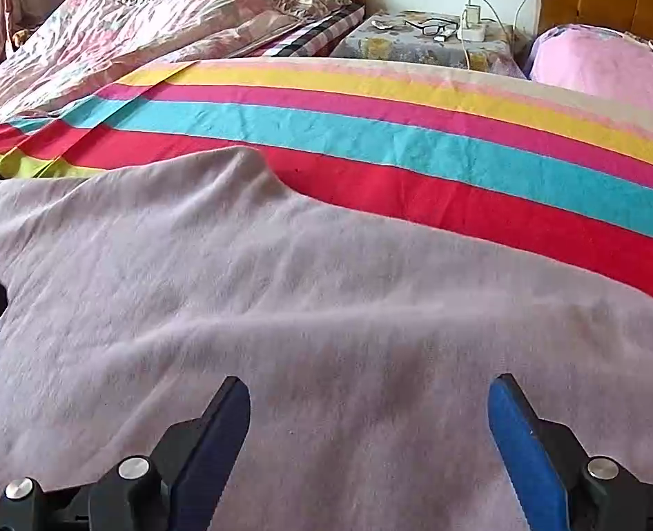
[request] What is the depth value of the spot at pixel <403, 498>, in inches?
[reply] 5.7 in
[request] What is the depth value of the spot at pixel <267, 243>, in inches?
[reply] 9.8 in
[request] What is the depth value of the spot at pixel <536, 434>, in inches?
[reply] 3.2 in
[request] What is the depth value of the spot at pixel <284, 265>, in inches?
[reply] 9.2 in
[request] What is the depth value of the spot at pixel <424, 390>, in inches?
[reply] 6.8 in
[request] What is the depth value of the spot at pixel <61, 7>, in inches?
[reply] 51.9 in
